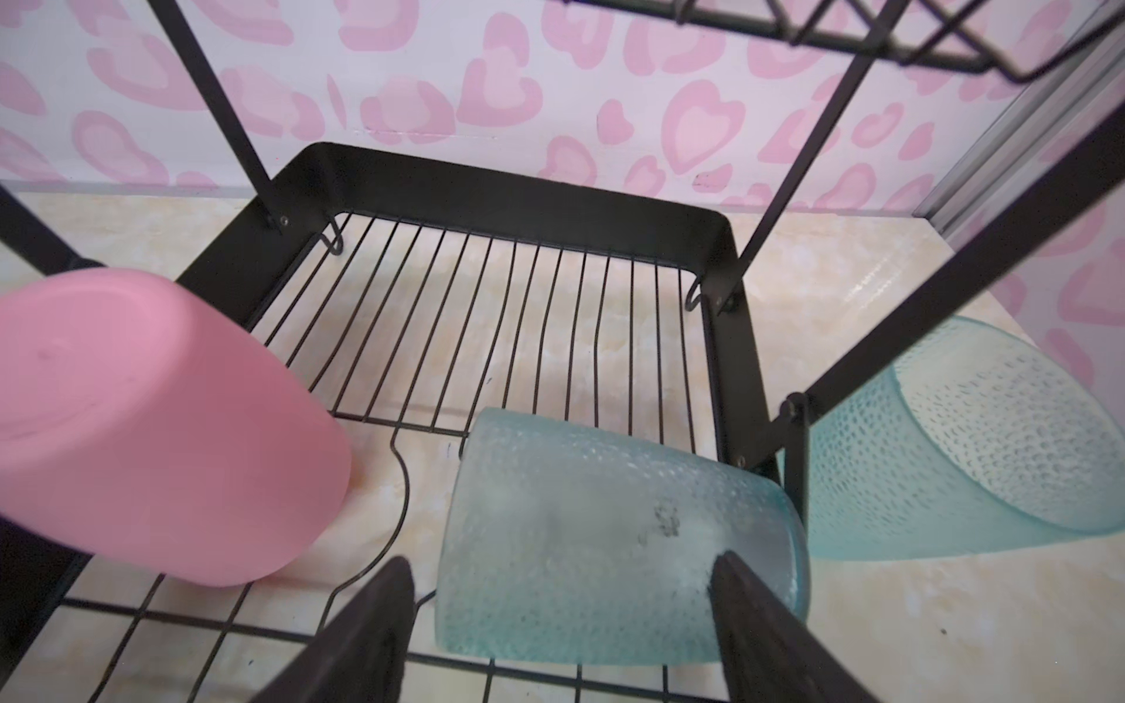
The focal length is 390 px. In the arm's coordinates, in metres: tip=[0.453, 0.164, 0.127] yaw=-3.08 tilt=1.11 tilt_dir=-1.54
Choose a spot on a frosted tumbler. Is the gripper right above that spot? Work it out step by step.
Frosted tumbler: pixel (904, 460)
Where the gripper would land: (540, 621)
Offset right in the picture: about 0.122 m
Offset up in the picture: about 0.037 m
Picture right, in the arm's axes = (cos(yaw), sin(yaw)) = (cos(-3.08), sin(-3.08)) = (-0.998, -0.062)
Picture up, in the arm's axes = (-sin(yaw), cos(yaw)) = (0.062, -0.998)
Move = offset right * picture right + offset up * picture up = 0.122 * (-0.998, -0.062) + 0.037 * (0.062, -0.998) = (-0.119, -0.044) m
Goal = tip + move = (0.453, 0.164) + (-0.119, -0.044) = (0.334, 0.120) m
Distance to move = sqrt((-0.119)^2 + (-0.044)^2) = 0.127 m
Lined up (within 0.02 m)? 0.127 >= 0.02, so no
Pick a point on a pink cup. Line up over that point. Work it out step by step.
Pink cup: pixel (177, 460)
Where the gripper would land: (540, 621)
Offset right in the picture: about -0.116 m
Offset up in the picture: about 0.034 m
Picture right, in the arm's axes = (cos(yaw), sin(yaw)) = (cos(-3.08), sin(-3.08)) = (-0.998, -0.062)
Picture up, in the arm's axes = (-sin(yaw), cos(yaw)) = (0.062, -0.998)
Move = offset right * picture right + offset up * picture up = -0.116 * (-0.998, -0.062) + 0.034 * (0.062, -0.998) = (0.118, -0.027) m
Goal = tip + move = (0.453, 0.164) + (0.118, -0.027) = (0.571, 0.137) m
Distance to move = sqrt(0.118^2 + (-0.027)^2) = 0.121 m
Already lined up (within 0.02 m)? 0.121 >= 0.02, so no
